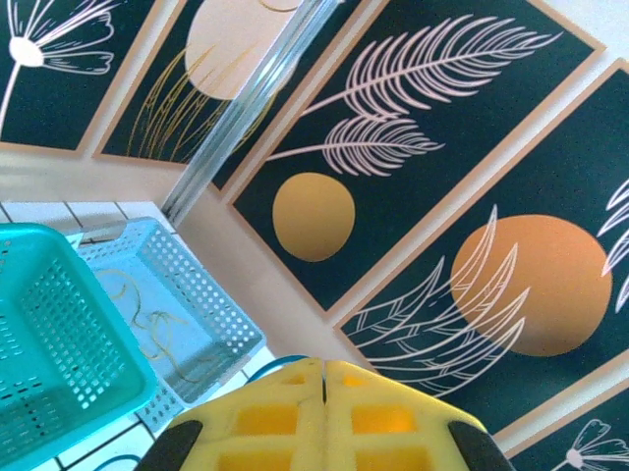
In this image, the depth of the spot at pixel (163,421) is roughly 18.7 inches.
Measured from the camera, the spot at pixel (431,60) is 25.5 inches away.
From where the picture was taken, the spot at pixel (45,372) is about 17.8 inches away.
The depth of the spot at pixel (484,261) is 25.3 inches.
